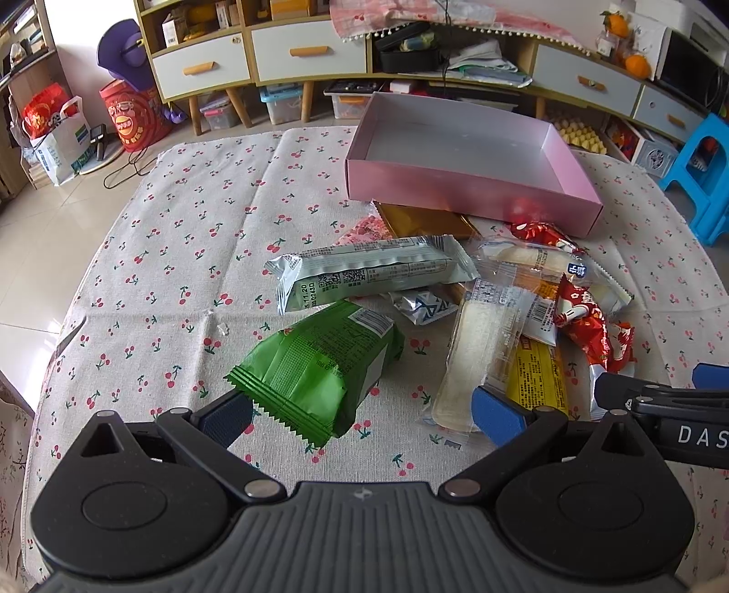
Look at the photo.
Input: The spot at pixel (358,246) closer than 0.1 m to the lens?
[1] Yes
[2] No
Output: 2
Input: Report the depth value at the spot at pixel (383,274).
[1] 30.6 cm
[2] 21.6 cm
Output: 2
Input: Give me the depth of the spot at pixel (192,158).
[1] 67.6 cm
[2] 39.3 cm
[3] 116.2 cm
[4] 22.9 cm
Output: 2
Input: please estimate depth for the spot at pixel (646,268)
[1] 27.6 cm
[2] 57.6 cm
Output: 1
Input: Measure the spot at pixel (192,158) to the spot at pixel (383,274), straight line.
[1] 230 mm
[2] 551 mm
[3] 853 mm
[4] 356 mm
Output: 4
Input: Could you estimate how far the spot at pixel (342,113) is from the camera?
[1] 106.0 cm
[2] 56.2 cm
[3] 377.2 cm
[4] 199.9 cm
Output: 1
